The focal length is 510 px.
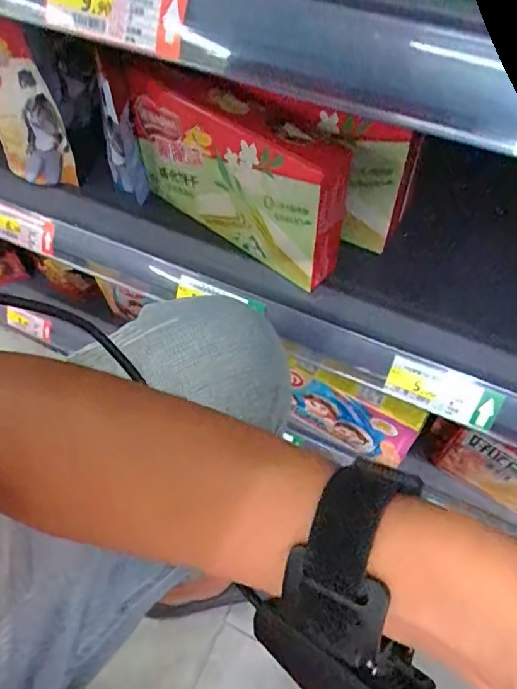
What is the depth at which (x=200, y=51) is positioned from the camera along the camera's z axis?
0.33 meters

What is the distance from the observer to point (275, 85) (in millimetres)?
360

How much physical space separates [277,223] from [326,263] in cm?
6.4

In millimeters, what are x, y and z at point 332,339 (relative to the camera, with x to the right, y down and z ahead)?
(68, -5, 467)

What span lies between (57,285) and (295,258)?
502 mm

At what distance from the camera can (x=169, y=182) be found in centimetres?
51.3

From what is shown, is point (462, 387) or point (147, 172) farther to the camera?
point (147, 172)

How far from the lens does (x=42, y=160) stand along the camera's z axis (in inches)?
21.37

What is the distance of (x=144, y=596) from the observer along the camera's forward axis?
1.057 ft

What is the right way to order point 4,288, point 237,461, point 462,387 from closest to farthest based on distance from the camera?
point 237,461
point 462,387
point 4,288

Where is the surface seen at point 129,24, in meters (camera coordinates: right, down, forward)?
(-0.076, -0.189, 0.299)

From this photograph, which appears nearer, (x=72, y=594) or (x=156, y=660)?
(x=72, y=594)

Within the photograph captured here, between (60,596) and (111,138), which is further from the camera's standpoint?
(111,138)

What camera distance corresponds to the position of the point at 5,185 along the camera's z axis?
1.894 feet

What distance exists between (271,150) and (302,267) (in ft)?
0.34

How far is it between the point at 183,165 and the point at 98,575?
358mm

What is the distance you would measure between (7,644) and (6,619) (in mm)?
20

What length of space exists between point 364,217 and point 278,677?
57.0 centimetres

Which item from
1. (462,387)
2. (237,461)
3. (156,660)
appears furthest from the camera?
(156,660)

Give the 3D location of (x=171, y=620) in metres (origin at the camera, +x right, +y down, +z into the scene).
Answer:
(-0.113, 0.358, 0.658)

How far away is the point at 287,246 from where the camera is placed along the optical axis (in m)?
0.45

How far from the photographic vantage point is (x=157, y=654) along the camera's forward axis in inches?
25.34

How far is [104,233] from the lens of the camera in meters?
0.56
